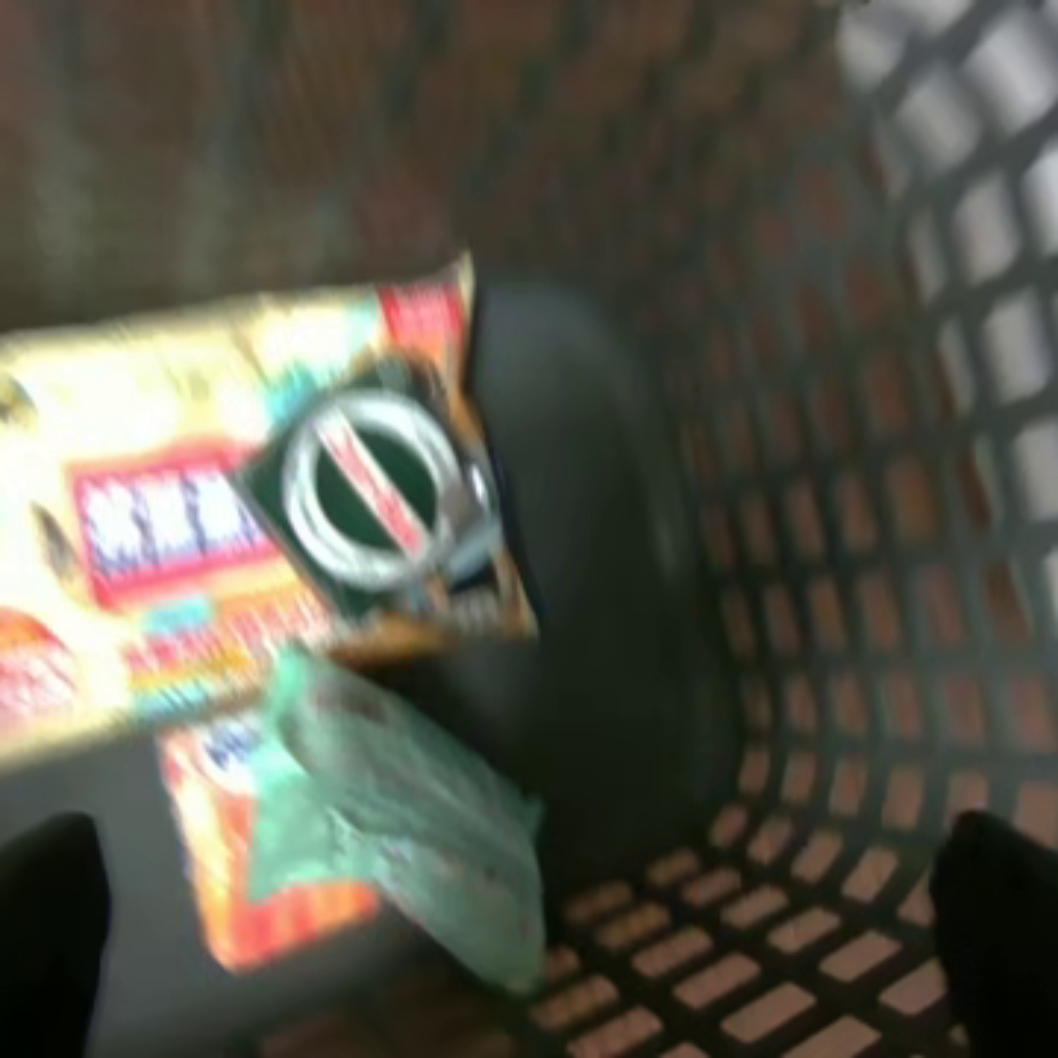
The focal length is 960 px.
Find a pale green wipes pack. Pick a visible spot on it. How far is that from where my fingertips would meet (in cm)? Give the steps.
Where the fingertips would meet: at (501, 869), depth ≈ 9.5 cm
Pale green wipes pack: at (392, 812), depth ≈ 29.5 cm
Forward = object depth − fingertip depth = 29.5 − 9.5 = 20.0 cm
Right of the fingertips ≈ -3.6 cm
Down from the fingertips ≈ 5.3 cm
Distance = √(forward² + right² + down²) = √(20.0² + (-3.6)² + 5.3²) = 21.0 cm
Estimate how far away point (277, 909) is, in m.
0.304
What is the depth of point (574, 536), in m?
0.380
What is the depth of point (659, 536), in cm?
39.5
